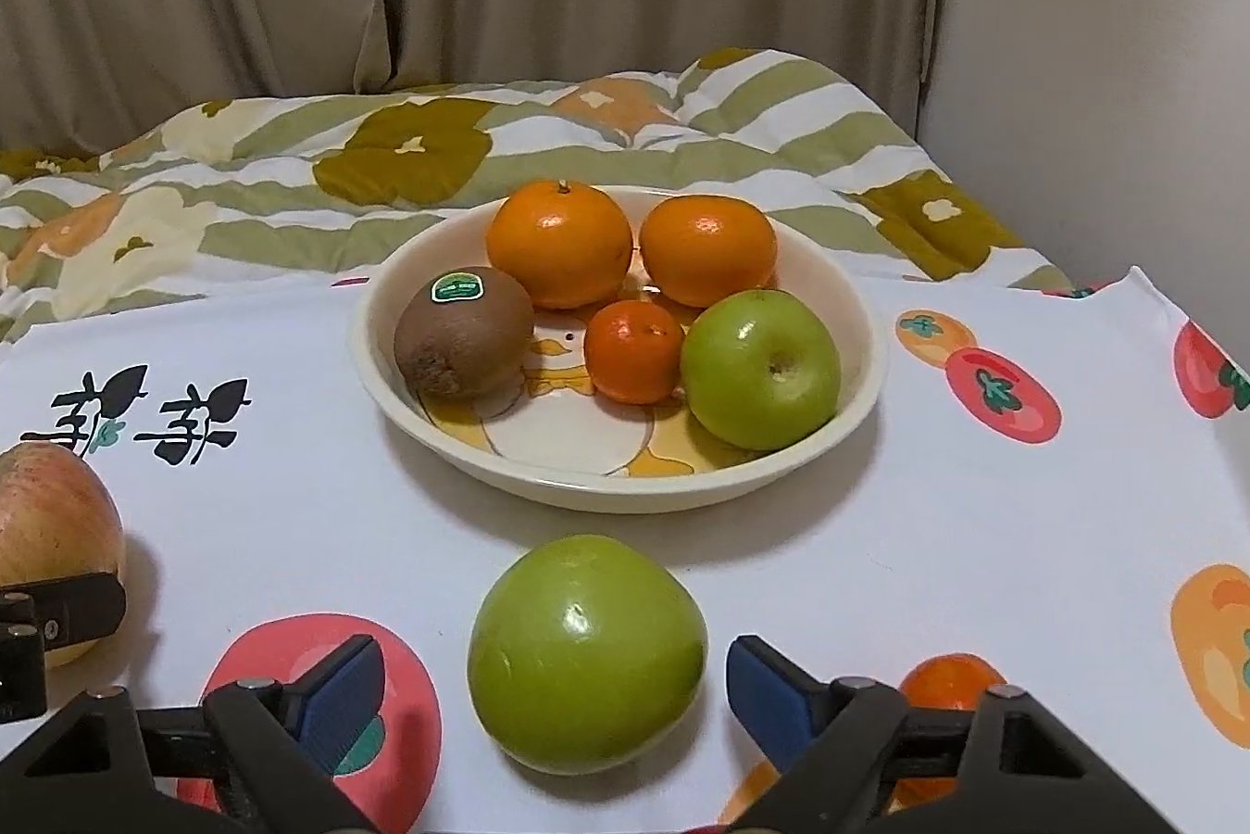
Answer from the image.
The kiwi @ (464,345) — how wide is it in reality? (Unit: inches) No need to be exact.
about 2 in
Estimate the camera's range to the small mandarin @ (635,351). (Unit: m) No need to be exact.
about 0.23 m
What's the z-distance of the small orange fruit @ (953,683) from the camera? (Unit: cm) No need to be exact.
about 14 cm
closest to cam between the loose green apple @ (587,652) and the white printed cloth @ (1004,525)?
the loose green apple
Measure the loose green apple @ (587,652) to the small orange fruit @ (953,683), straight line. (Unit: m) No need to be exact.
about 0.09 m
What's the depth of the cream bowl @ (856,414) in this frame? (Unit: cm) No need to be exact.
about 20 cm
